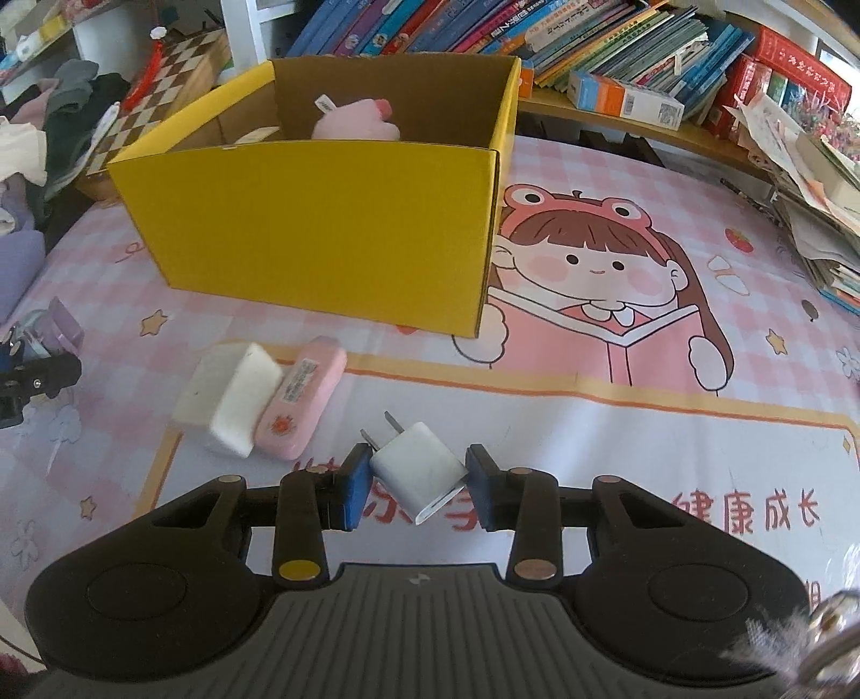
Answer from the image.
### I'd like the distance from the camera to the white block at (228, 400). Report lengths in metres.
0.172

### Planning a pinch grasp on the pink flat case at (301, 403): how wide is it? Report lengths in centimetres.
2.6

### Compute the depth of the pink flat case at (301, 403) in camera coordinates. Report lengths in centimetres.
19.1

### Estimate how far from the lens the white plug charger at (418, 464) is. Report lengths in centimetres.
13.6

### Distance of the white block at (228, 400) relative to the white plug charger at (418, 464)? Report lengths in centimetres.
9.7

